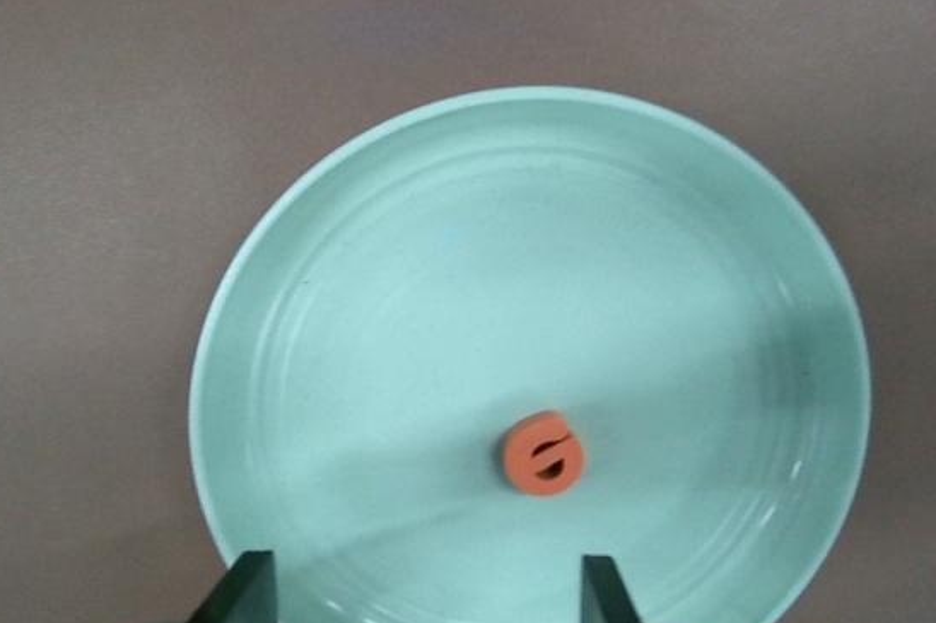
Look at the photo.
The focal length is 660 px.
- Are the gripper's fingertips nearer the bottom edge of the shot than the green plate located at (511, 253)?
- Yes.
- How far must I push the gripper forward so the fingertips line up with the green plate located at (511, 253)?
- Along where the gripper points, the separation between its tips and the green plate is 4.6 cm.
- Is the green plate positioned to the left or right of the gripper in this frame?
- From the hand's current position, the green plate is to the right.
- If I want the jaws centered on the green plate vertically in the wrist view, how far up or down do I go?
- On the wrist cam picture, the green plate is away from where the fingers aim, vertically, by 8.1 cm up.
